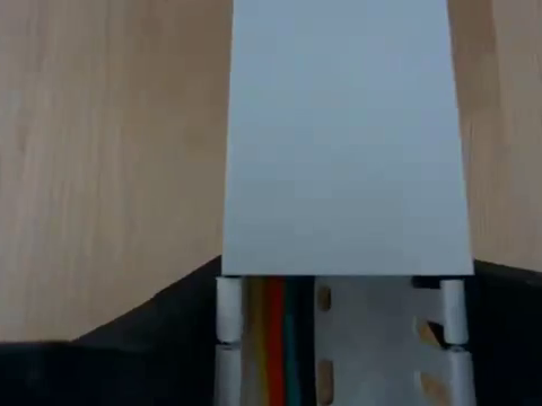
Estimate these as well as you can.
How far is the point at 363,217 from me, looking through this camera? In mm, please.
74 millimeters

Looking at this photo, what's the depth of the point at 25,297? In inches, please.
4.9 inches

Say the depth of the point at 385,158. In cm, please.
7.6 centimeters

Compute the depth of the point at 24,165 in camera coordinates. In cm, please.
13.6 centimeters

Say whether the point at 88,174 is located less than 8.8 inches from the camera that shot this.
Yes

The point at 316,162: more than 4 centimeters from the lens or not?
Yes

